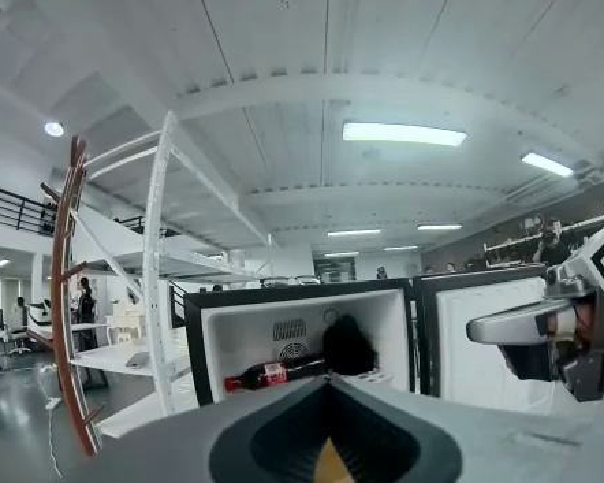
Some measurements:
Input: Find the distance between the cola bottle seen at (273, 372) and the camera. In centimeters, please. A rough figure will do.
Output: Roughly 37 centimeters.
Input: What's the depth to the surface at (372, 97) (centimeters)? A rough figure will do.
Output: Roughly 151 centimeters.
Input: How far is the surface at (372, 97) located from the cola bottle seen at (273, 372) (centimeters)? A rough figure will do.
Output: Roughly 196 centimeters.
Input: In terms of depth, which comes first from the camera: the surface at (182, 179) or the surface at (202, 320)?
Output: The surface at (202, 320).
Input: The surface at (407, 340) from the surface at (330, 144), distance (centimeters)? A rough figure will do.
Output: Roughly 241 centimeters.
